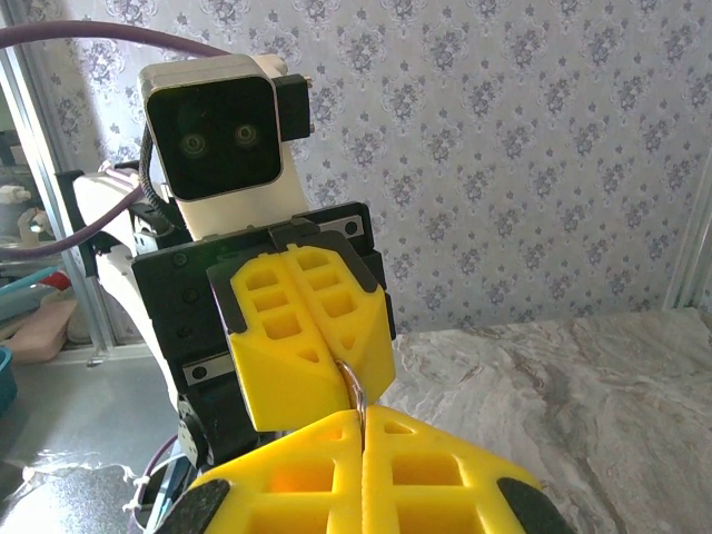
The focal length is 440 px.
pixel (x=110, y=193) camera range: 15.2 in
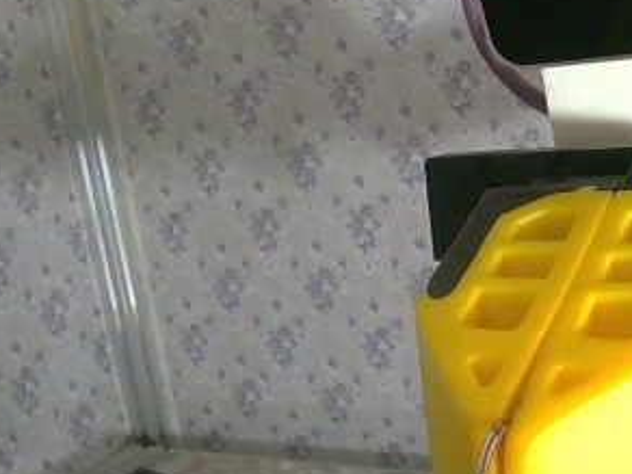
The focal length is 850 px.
pixel (x=304, y=3) camera range: 33.3 in
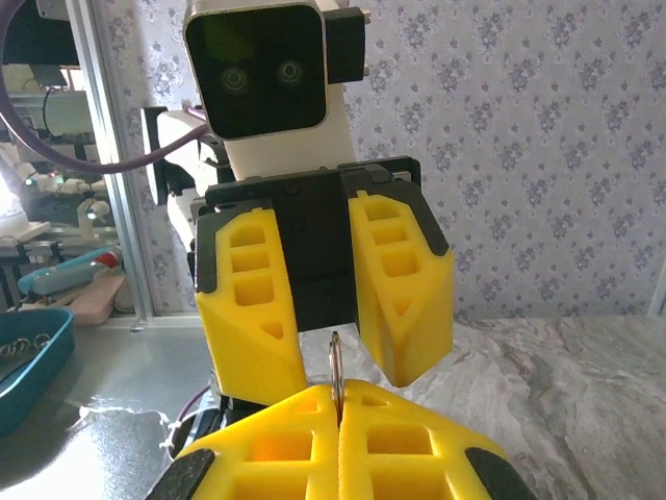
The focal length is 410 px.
pixel (x=508, y=246) camera range: 30.1 in
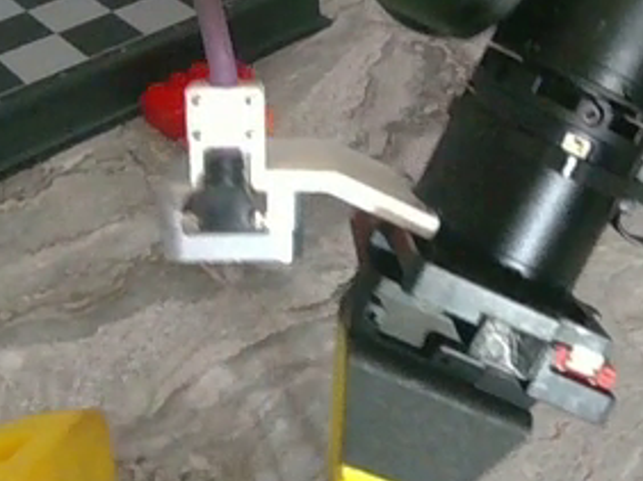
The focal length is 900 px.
pixel (x=108, y=413) camera range: 15.6 in
